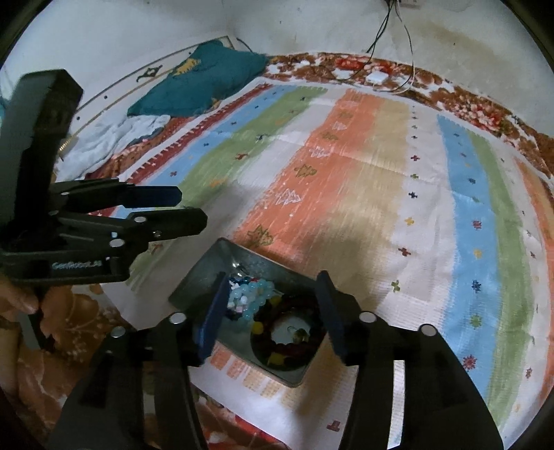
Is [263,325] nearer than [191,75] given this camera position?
Yes

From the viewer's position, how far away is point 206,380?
0.182 m

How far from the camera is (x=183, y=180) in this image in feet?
1.319

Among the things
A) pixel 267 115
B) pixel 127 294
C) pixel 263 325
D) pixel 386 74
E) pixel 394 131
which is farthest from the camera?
pixel 386 74

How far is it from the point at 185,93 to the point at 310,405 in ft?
2.924

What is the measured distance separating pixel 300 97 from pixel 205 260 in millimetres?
611

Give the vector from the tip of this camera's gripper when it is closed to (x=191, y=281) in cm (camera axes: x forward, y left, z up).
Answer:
(7.1, 8.7, -1.9)

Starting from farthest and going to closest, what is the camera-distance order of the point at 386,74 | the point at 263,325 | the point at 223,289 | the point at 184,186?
the point at 386,74 → the point at 184,186 → the point at 263,325 → the point at 223,289

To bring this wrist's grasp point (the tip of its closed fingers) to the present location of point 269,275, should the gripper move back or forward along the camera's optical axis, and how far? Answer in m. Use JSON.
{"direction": "forward", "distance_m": 0.096}

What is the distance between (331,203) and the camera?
0.316m

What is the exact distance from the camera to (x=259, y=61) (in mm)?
789

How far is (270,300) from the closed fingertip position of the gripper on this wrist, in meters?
0.104

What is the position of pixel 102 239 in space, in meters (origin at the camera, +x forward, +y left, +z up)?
(0.074, 0.080, -0.006)

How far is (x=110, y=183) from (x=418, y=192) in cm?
42.1

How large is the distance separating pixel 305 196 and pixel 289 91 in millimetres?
524

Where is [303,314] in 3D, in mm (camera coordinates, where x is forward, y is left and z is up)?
(220, -30, -97)

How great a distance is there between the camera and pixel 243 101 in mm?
634

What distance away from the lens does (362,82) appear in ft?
2.120

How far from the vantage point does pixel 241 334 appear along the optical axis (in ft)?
0.705

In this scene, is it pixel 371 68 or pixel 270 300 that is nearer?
pixel 270 300

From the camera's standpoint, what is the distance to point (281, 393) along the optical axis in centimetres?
16.7

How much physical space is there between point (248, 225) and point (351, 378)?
241 millimetres

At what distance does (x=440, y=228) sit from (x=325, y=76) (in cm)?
77.1

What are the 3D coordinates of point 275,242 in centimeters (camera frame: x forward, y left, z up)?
(28.6, 0.0, -2.2)

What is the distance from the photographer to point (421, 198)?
0.969 feet

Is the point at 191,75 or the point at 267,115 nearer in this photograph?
the point at 267,115

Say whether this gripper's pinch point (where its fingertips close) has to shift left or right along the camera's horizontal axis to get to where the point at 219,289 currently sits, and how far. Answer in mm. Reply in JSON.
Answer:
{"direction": "left", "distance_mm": 30}
